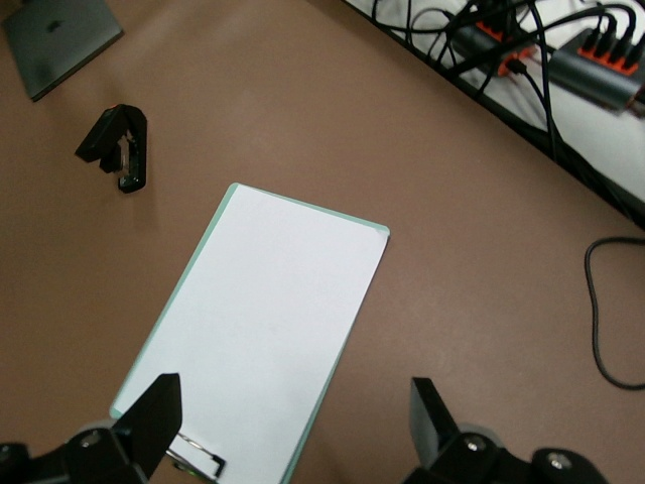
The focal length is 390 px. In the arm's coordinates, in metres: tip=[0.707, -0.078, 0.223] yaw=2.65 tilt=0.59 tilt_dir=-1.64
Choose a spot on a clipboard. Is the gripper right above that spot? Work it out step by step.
Clipboard: pixel (252, 328)
Going straight down, the gripper lands at: (377, 401)
Gap right in the image ≈ -0.132 m
Gap up in the image ≈ 0.077 m
Image right, in the arm's axes = (cos(yaw), sin(yaw)) = (cos(2.65), sin(2.65)) = (-0.882, 0.472)
Image up, in the arm's axes = (-sin(yaw), cos(yaw)) = (-0.472, -0.882)
Move = gap right · image right + gap up · image up = -0.132 · (-0.882, 0.472) + 0.077 · (-0.472, -0.882) = (0.080, -0.130) m
Goal = tip + move = (0.707, -0.078) + (0.080, -0.130) = (0.787, -0.208) m
Length of the move = √(0.080² + (-0.130)²) = 0.153 m
Lined up (within 0.02 m)? 0.153 ≥ 0.02, so no
